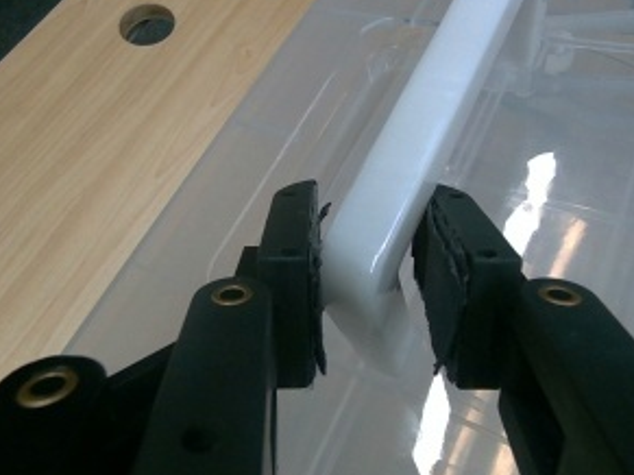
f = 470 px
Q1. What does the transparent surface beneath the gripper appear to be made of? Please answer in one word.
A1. Plastic

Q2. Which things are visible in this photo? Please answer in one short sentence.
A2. A black gripper, a white bar-shaped object, a clear plastic surface and a light wooden surface with a round hole are visible.

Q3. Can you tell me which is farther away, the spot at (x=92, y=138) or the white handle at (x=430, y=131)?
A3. the spot at (x=92, y=138)

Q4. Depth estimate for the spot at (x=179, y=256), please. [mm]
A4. approx. 349 mm

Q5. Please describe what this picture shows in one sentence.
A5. The two black jaws of a gripper are positioned on either side of a glossy white bar above a transparent plastic surface, with a light wood-grained surface beside it.

